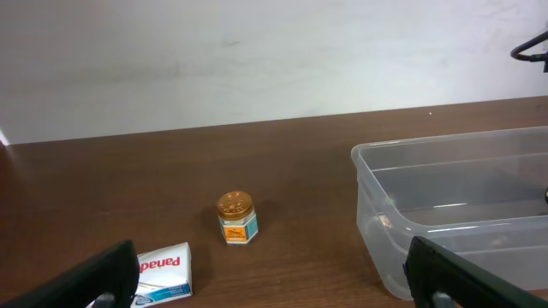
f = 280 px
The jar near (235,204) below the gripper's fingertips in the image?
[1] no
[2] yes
[1] no
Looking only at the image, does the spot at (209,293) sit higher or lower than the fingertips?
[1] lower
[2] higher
[1] lower
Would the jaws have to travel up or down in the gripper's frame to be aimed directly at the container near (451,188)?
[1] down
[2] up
[1] down
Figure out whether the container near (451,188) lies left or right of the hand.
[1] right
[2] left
[1] right
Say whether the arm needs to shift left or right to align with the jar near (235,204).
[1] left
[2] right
[1] left
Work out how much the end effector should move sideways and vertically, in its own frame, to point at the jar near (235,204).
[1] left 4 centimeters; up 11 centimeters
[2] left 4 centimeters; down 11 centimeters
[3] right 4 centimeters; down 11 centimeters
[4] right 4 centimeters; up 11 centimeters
[2] left 4 centimeters; down 11 centimeters
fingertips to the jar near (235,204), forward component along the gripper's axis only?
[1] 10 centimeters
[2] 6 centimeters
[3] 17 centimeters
[3] 17 centimeters
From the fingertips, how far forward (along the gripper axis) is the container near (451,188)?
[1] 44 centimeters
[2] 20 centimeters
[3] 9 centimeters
[2] 20 centimeters
